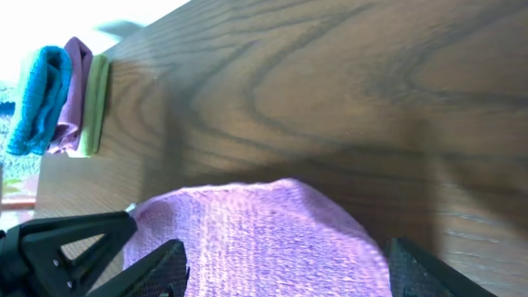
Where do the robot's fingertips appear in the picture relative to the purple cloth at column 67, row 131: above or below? below
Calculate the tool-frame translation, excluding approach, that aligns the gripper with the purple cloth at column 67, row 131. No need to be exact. 30 cm to the left, then 7 cm down
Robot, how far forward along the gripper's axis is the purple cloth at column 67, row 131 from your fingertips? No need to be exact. 30 cm
